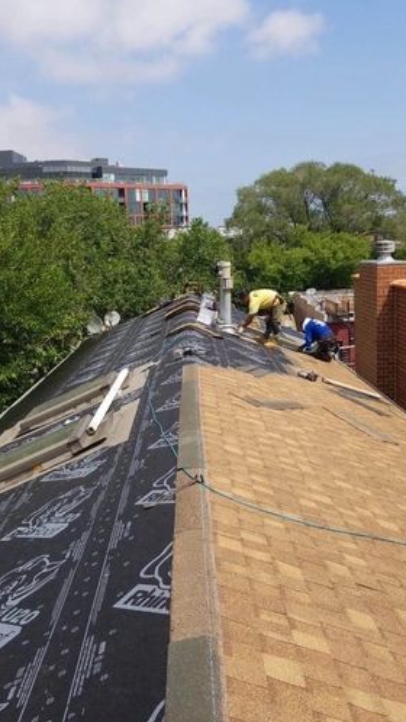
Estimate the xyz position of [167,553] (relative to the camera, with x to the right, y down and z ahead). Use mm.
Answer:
(-206, 1115, 4129)

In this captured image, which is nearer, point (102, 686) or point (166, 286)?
point (102, 686)

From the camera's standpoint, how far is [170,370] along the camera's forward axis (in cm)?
927

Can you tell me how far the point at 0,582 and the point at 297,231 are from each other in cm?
5760

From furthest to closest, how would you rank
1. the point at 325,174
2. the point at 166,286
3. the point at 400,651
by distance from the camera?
the point at 325,174 → the point at 166,286 → the point at 400,651

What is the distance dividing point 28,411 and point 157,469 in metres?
7.37

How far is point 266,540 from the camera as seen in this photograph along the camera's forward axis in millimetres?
4602

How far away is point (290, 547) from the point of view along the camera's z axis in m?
4.66

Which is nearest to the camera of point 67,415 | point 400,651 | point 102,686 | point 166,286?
point 102,686

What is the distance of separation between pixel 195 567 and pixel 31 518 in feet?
8.21

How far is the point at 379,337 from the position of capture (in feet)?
44.2

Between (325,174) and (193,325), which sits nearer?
(193,325)

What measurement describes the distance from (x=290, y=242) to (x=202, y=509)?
58505mm

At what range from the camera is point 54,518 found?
564 centimetres

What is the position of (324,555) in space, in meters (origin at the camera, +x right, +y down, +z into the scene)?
(0.80, 1.30, 4.75)

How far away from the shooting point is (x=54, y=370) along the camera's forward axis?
57.7 feet

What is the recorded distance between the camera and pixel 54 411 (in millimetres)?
10309

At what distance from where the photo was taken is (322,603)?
408cm

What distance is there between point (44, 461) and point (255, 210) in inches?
2362

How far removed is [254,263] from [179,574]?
52809 mm

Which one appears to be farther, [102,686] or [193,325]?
[193,325]

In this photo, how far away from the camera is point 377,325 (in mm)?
13420

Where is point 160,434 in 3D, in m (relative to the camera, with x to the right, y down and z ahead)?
(-0.39, 0.67, 6.49)
